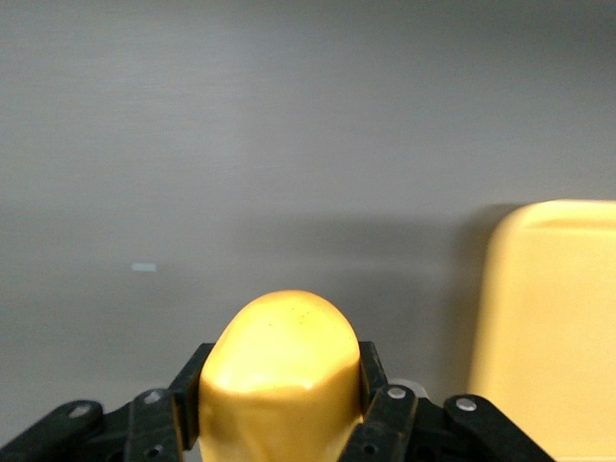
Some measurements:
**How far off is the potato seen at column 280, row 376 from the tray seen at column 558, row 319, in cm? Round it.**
About 27 cm.

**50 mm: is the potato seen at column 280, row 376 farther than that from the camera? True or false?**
True.

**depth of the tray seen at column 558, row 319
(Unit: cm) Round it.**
About 30 cm.

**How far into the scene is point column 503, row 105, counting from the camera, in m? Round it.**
About 0.28 m.

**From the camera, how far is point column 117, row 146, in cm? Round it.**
About 27 cm.

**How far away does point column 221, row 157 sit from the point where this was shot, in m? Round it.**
About 0.27 m.

